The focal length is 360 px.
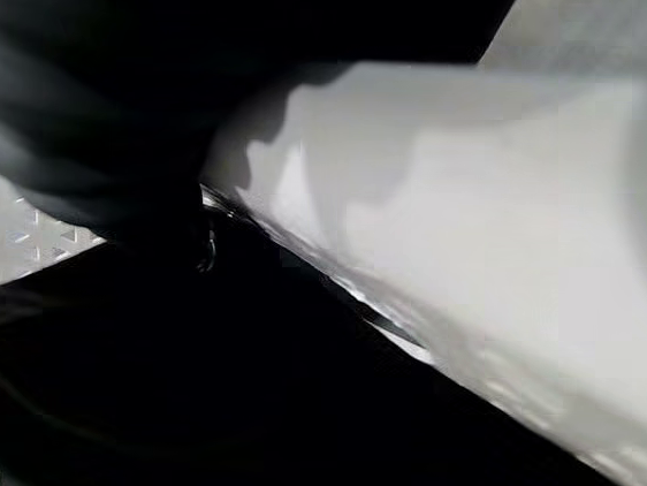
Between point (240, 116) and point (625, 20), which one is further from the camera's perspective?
point (625, 20)

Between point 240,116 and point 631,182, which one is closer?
point 631,182

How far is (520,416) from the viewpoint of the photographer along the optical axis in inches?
2.49

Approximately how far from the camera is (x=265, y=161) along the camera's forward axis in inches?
2.46

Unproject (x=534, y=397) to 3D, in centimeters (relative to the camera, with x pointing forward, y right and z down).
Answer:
(5.2, 3.1, 2.3)

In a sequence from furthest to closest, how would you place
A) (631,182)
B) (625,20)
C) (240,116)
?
1. (625,20)
2. (240,116)
3. (631,182)

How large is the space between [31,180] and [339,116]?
0.053m

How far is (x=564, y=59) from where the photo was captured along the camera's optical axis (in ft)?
0.375

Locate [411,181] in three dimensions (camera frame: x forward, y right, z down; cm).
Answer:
(5.0, 1.2, -0.8)

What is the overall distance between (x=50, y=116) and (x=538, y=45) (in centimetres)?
13.1

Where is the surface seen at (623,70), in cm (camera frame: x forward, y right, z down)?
(10.3, 8.2, -4.7)

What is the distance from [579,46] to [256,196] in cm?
10.9

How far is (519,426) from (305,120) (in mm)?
81

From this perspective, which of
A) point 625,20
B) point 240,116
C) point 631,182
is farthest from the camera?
point 625,20

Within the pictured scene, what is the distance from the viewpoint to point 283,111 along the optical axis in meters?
0.058

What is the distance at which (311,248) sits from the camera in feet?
0.211

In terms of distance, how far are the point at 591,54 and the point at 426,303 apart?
4.11 inches

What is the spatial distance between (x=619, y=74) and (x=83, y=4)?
0.415 feet

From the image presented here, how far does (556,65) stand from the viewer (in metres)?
0.116

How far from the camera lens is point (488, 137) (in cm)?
4.5

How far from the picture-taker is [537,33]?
11.7 cm

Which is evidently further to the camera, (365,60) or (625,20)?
(625,20)

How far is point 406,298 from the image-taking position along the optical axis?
0.182 ft
